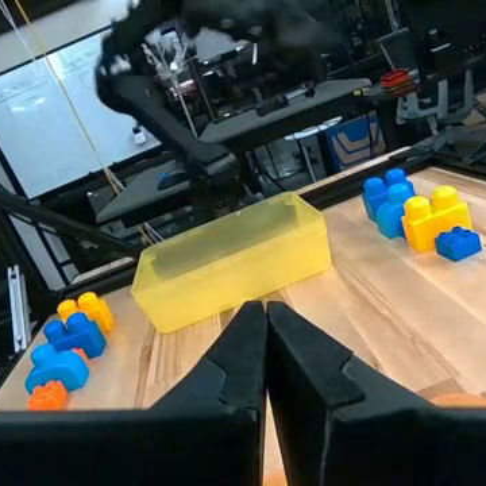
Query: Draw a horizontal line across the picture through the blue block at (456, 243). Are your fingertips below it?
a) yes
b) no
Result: a
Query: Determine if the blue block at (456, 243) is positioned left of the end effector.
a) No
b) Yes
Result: a
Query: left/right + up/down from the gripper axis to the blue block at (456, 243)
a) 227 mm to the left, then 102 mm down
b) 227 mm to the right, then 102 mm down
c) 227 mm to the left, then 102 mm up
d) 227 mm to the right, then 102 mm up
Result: b
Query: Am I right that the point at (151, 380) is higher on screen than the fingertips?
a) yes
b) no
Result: b
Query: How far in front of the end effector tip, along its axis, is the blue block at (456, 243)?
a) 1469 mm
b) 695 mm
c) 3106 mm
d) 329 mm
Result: d
